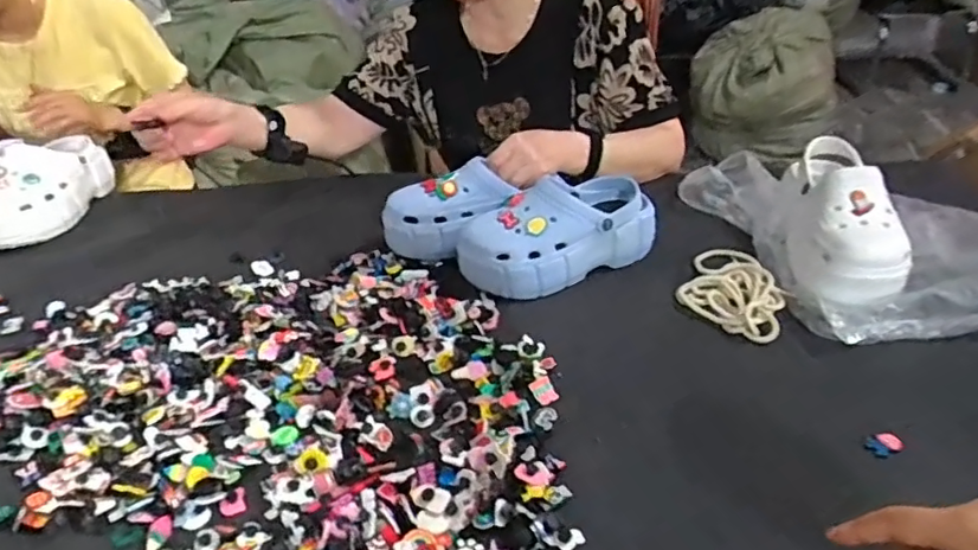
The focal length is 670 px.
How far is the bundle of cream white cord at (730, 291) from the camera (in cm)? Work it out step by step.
Endpoints: (687, 281), (778, 336)
Physical size ≈ 12.5 cm
Size in pixels = sqrt((778 - 687)^2 + (336 - 281)^2) = 106 px
Depth = focal length * physical size / size in pixels = 670 * 12.5 / 106 = 79.0 cm
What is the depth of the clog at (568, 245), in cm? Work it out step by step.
Endpoints: (459, 271), (649, 198)
Physical size ≈ 25.2 cm
Size in pixels = sqrt((649 - 459)^2 + (271 - 198)^2) = 204 px
Depth = focal length * physical size / size in pixels = 670 * 25.2 / 204 = 82.8 cm
